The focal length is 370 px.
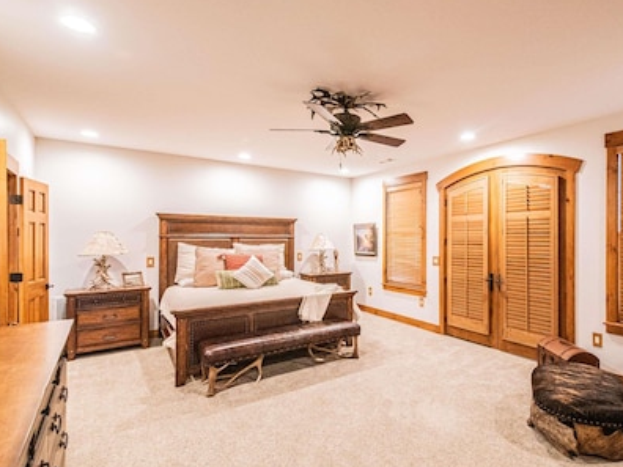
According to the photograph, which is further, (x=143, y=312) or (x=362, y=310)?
(x=362, y=310)

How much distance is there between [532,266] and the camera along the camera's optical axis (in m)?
3.81

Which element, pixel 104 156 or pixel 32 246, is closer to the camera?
pixel 32 246

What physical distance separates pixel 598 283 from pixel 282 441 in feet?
10.7

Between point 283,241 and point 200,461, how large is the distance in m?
4.18

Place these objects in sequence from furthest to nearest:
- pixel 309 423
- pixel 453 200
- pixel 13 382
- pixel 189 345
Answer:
pixel 453 200
pixel 189 345
pixel 309 423
pixel 13 382

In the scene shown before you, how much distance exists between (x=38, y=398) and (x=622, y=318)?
4131 millimetres

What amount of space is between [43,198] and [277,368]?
294 centimetres

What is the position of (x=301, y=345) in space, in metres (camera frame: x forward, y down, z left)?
(3.89, 1.16, 0.05)

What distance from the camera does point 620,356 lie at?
2983 millimetres

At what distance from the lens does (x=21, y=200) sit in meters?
3.70

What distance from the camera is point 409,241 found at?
577 centimetres

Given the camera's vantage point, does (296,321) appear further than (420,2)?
Yes

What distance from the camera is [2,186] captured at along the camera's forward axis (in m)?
2.92

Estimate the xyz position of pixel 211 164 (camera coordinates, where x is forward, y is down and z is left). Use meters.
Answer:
(6.08, -1.05, 1.41)

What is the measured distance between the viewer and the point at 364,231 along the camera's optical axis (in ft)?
22.4

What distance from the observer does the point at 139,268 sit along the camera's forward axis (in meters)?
5.63

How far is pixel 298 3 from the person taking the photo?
6.57ft

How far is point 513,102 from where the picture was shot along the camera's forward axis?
3.02 m

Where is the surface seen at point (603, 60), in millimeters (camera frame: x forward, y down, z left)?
(2167, -1186, -1991)

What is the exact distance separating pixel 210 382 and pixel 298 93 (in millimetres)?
2582

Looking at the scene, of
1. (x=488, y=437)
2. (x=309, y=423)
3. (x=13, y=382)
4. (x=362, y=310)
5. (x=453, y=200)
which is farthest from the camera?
(x=362, y=310)

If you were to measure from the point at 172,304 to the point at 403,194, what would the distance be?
3678 mm
